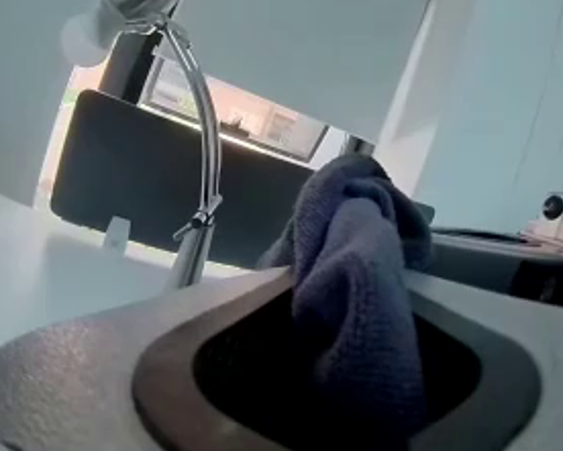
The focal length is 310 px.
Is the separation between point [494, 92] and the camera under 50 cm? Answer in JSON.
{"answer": false}

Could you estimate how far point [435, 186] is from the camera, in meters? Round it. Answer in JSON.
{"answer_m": 0.81}

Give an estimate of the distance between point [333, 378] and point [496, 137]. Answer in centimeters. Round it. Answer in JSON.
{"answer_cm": 106}

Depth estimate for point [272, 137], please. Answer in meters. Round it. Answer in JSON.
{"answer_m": 1.15}

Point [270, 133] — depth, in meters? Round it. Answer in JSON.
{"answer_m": 1.14}

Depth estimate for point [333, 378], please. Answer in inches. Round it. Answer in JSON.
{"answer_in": 3}

